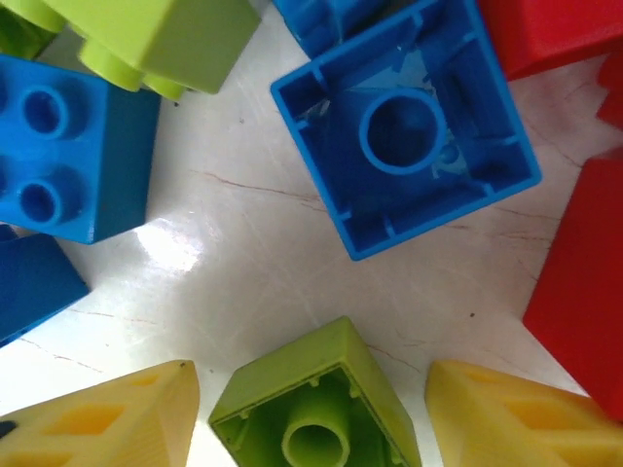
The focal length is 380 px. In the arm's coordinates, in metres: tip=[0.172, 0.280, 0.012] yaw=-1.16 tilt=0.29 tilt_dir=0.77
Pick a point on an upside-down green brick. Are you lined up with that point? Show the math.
Upside-down green brick: at (311, 409)
Going straight down, the gripper lands at: (313, 378)
Offset right in the image ≈ 0.001 m
Offset up in the image ≈ 0.003 m
Image right, in the arm's axes = (cos(yaw), sin(yaw)) = (cos(-1.16), sin(-1.16)) = (0.399, -0.917)
Image up, in the arm's axes = (-sin(yaw), cos(yaw)) = (0.917, 0.399)
Move = offset right · image right + offset up · image up = 0.001 · (0.399, -0.917) + 0.003 · (0.917, 0.399) = (0.003, 0.000) m
Goal = tip + move = (0.172, 0.280) + (0.003, 0.000) = (0.175, 0.280) m
Length of the move = √(0.003² + 0.000²) = 0.003 m
Lined up (within 0.02 m)? 0.003 < 0.02, so yes
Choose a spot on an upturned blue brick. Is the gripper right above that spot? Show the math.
Upturned blue brick: at (404, 126)
Going straight down, the gripper lands at: (313, 378)
Offset right in the image ≈ 0.018 m
Offset up in the image ≈ 0.058 m
Image right, in the arm's axes = (cos(yaw), sin(yaw)) = (cos(-1.16), sin(-1.16)) = (0.399, -0.917)
Image up, in the arm's axes = (-sin(yaw), cos(yaw)) = (0.917, 0.399)
Move = offset right · image right + offset up · image up = 0.018 · (0.399, -0.917) + 0.058 · (0.917, 0.399) = (0.060, 0.007) m
Goal = tip + move = (0.172, 0.280) + (0.060, 0.007) = (0.232, 0.287) m
Length of the move = √(0.060² + 0.007²) = 0.060 m
Lined up (within 0.02 m)? 0.060 ≥ 0.02, so no
